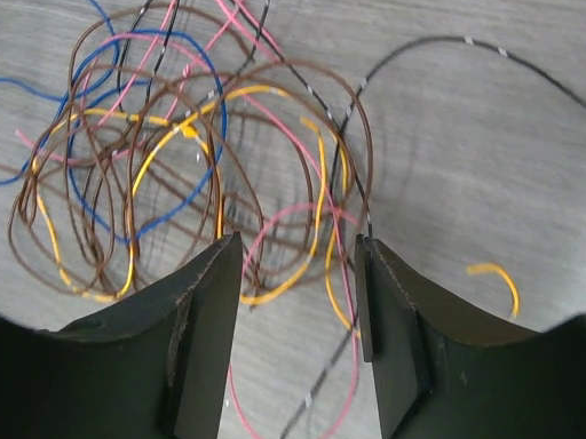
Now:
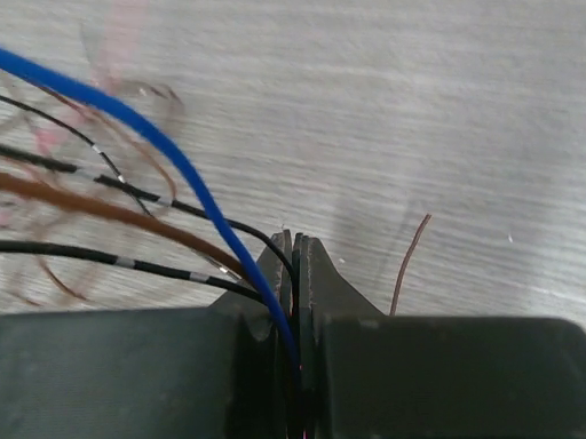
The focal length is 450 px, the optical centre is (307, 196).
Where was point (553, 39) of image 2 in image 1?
out of view
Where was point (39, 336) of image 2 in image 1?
on the gripper
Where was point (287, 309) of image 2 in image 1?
on the gripper
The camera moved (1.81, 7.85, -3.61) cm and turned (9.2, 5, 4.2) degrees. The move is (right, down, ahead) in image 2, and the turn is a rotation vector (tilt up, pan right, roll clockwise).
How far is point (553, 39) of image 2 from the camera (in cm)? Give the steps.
Same point in image 1: out of view, so can't triangulate
Estimated depth ≈ 19.7 cm
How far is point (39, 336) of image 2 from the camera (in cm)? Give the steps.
Same point in image 1: it moves with the camera, so can't triangulate
Estimated depth ≈ 3.3 cm
